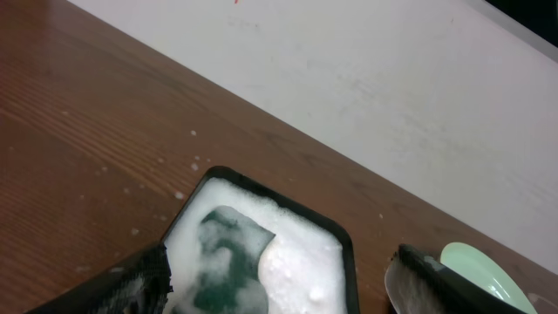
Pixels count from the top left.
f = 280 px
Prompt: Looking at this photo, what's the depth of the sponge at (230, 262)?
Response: Depth: 9.5 in.

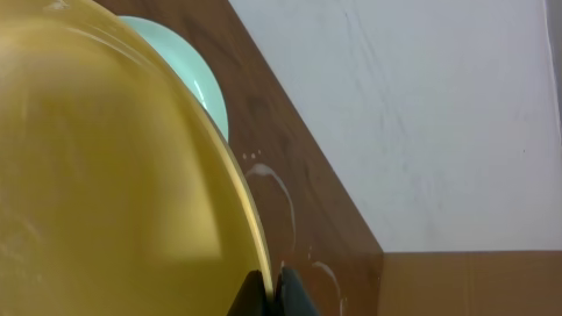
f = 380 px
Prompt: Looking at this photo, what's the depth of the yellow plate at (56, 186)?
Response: Depth: 4.8 in.

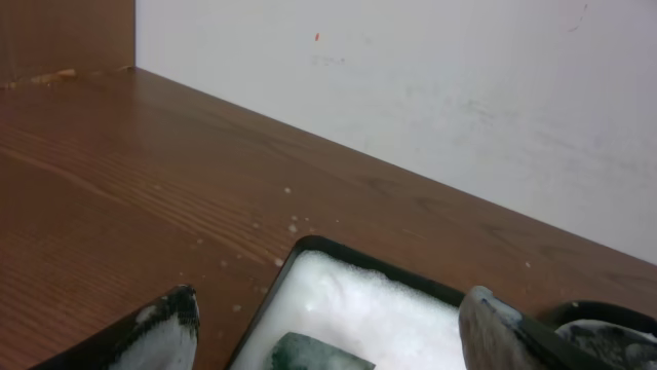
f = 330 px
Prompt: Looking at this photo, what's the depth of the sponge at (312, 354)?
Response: Depth: 8.8 in.

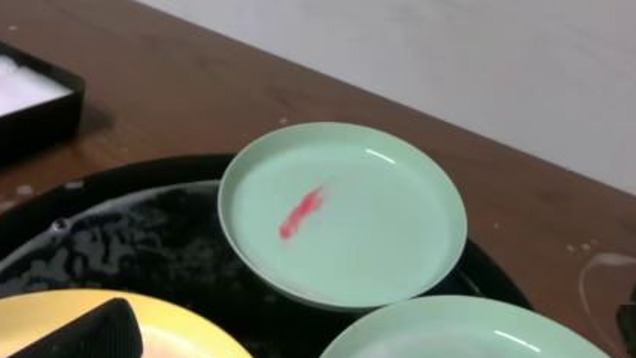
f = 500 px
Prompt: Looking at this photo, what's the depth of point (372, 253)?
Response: Depth: 14.2 in.

